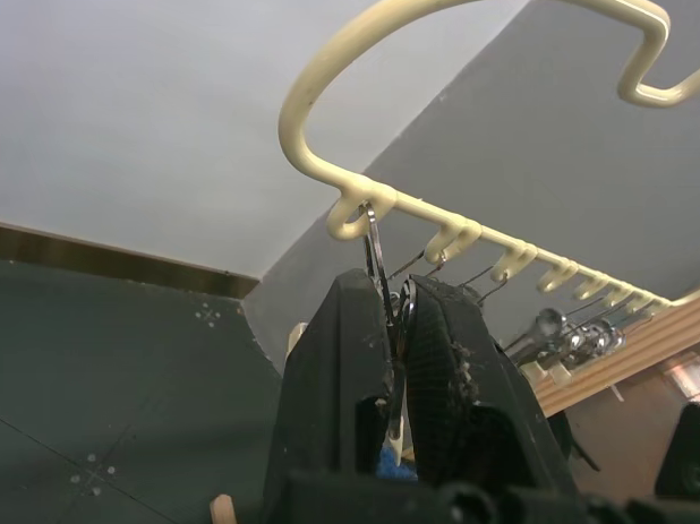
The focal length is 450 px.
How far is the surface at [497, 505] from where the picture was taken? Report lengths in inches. 2.1 in
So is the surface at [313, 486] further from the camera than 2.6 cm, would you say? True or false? True
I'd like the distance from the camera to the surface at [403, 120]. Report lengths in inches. 38.1 in
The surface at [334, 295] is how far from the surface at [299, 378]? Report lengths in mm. 17 mm
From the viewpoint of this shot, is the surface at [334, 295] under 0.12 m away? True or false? True
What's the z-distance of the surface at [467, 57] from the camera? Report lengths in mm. 910 mm
